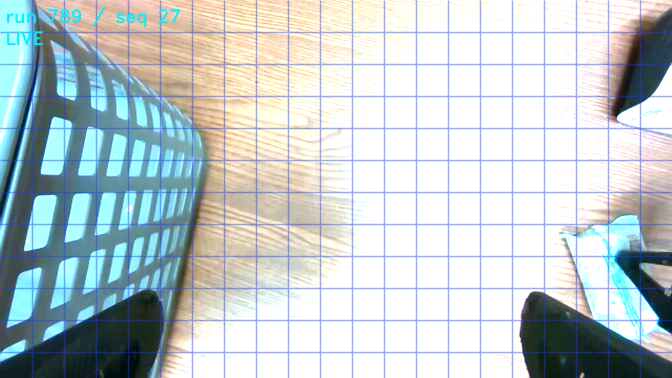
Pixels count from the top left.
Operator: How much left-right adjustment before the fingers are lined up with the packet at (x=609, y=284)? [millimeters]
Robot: 284 millimetres right
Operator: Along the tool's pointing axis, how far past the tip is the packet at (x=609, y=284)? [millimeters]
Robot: 203 millimetres
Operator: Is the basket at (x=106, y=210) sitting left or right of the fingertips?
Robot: left
